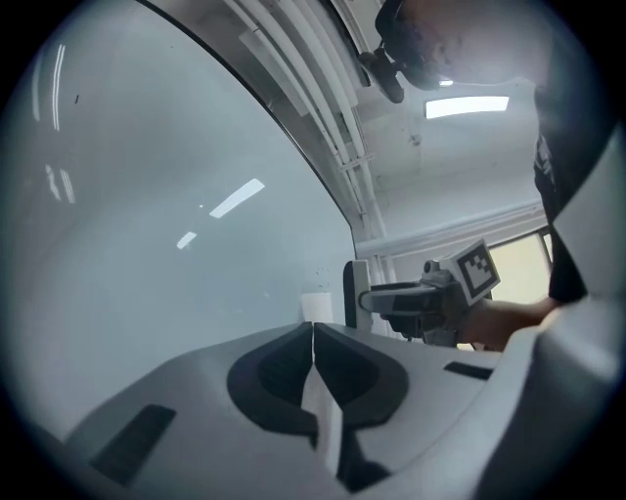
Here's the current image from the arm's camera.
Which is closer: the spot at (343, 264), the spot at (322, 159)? The spot at (343, 264).
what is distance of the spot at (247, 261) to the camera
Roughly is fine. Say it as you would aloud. Fourteen centimetres.
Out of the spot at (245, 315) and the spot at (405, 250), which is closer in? The spot at (245, 315).
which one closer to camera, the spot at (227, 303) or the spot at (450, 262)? The spot at (227, 303).
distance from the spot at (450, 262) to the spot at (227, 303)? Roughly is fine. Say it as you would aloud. Twenty-six centimetres.
